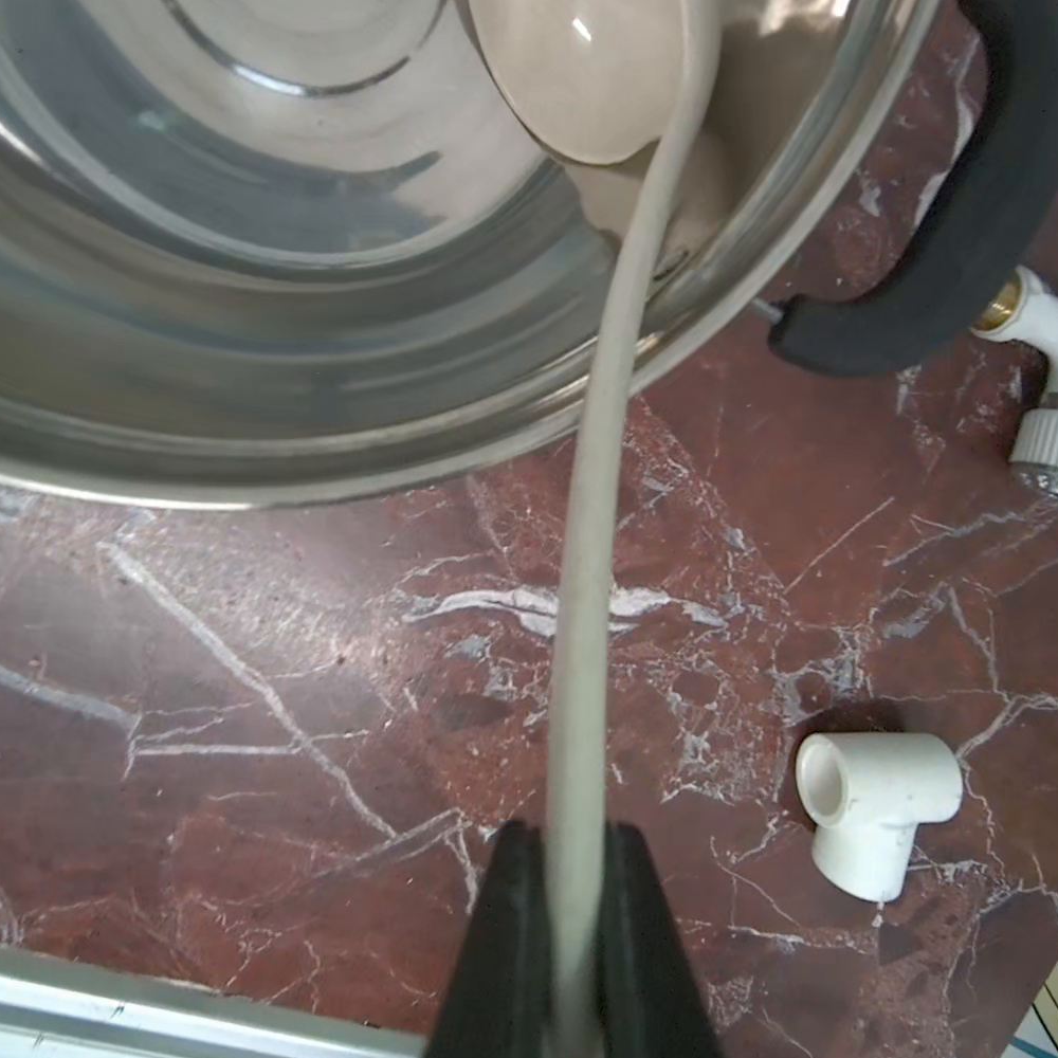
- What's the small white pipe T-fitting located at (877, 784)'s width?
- 2.4 in.
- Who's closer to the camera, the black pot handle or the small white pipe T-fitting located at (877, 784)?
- The black pot handle.
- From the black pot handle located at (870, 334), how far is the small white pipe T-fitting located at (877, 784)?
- 8.6 in.
